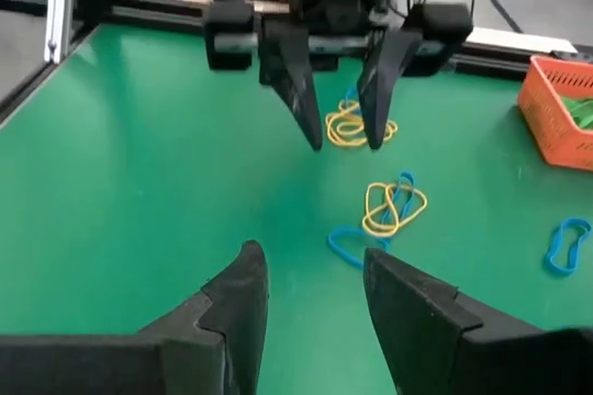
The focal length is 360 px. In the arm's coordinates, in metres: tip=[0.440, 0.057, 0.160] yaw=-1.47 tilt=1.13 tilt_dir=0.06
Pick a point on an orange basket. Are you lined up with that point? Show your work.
Orange basket: pixel (591, 149)
Where the gripper would land, going straight down: below the picture
Error right in the picture: about 0.319 m
Error up in the picture: about 0.230 m
Picture right, in the arm's axes = (cos(yaw), sin(yaw)) = (cos(-1.47), sin(-1.47)) = (0.101, -0.995)
Picture up, in the arm's axes = (-sin(yaw), cos(yaw)) = (0.995, 0.101)
Move = error right * picture right + error up * picture up = 0.319 * (0.101, -0.995) + 0.230 * (0.995, 0.101) = (0.261, -0.294) m
Goal = tip + move = (0.440, 0.057) + (0.261, -0.294) = (0.701, -0.237) m
Distance to move = sqrt(0.261^2 + (-0.294)^2) = 0.393 m
Lined up (within 0.02 m)? 0.393 >= 0.02, so no
